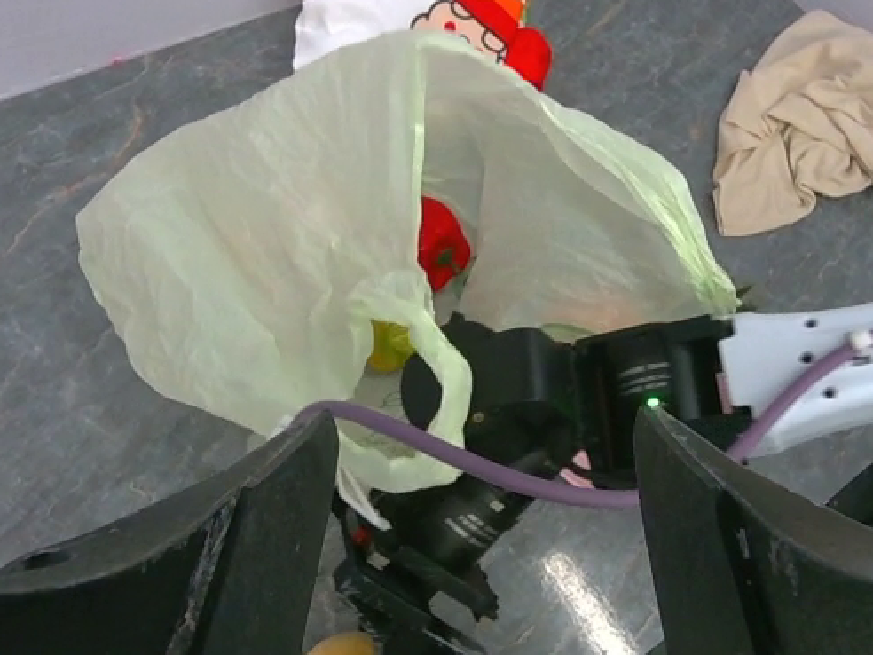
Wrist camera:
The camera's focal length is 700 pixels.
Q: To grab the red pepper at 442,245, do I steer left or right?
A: left
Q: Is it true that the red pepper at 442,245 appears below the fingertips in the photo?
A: no
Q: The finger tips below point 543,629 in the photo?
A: no
